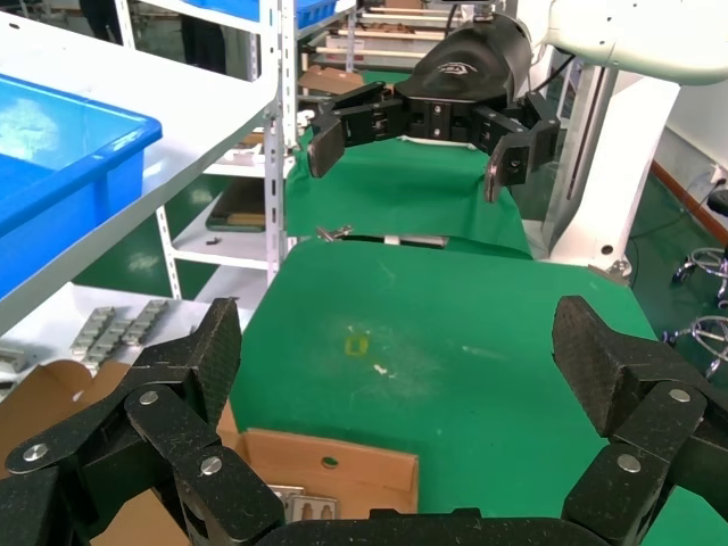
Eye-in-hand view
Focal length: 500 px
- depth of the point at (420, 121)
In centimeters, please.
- 35 centimeters
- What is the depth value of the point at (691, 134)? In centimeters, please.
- 313 centimeters
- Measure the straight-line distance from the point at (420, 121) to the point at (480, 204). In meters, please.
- 1.07 meters
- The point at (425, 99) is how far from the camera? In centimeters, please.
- 33 centimeters
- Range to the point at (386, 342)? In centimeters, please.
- 70 centimeters
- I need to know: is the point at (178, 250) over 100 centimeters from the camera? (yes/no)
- yes
